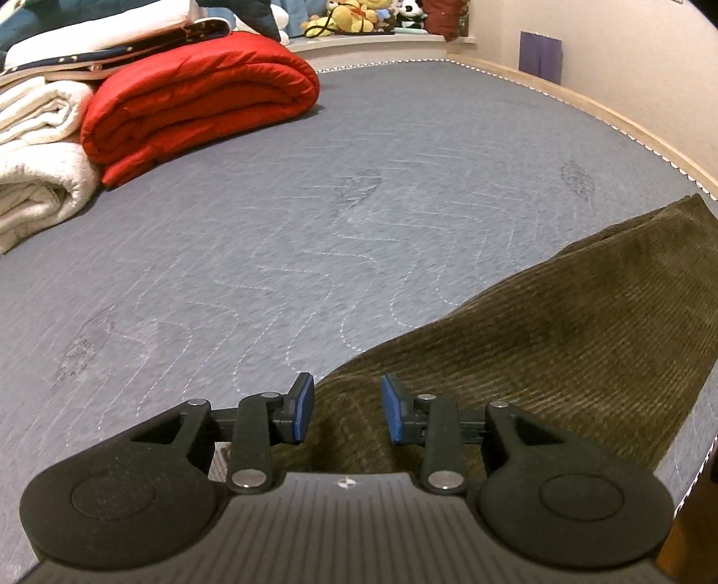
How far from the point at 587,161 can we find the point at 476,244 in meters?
0.460

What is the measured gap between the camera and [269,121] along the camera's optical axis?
0.730 m

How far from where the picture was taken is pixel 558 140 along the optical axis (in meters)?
0.619

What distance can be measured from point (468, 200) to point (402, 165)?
0.142 meters

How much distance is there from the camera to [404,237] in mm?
407

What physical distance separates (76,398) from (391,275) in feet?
1.295

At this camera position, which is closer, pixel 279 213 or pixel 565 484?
pixel 565 484

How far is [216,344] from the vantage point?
1.039ft

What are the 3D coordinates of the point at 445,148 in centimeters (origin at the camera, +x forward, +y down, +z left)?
(57.5, -29.8, -17.6)

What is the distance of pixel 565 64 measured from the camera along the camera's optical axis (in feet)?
3.389

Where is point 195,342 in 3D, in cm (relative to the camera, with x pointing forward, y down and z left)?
(32.0, 3.9, 16.3)

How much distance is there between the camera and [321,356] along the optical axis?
300mm

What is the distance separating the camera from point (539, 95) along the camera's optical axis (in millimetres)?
909

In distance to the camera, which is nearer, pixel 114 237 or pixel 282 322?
pixel 282 322

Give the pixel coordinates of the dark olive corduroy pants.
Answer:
(560, 341)

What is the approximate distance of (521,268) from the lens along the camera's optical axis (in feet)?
1.163

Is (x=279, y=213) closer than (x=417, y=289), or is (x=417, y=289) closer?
(x=417, y=289)

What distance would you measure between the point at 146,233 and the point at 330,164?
341 millimetres
